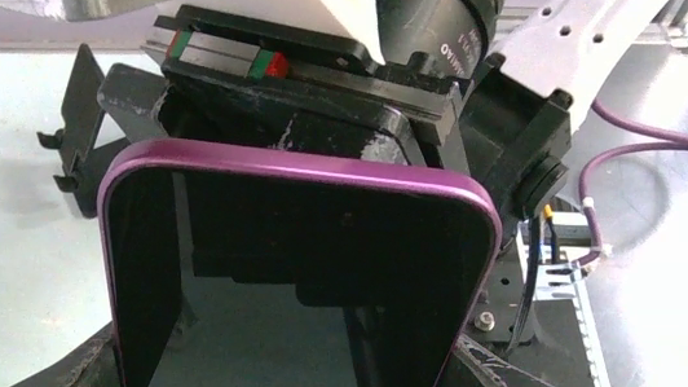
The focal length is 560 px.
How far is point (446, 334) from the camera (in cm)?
11.2
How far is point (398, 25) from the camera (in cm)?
13.6
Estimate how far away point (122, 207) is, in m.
0.093
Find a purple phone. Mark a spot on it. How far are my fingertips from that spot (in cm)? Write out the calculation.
Where the fingertips would meet: at (290, 330), depth ≈ 14.9 cm
Purple phone: at (298, 263), depth ≈ 10.1 cm
Ahead = object depth − fingertip depth = 10.1 − 14.9 = -4.8 cm
Right of the fingertips ≈ 0.2 cm
Down from the fingertips ≈ -1.8 cm
Distance = √(ahead² + right² + down²) = √((-4.8)² + 0.2² + (-1.8)²) = 5.1 cm
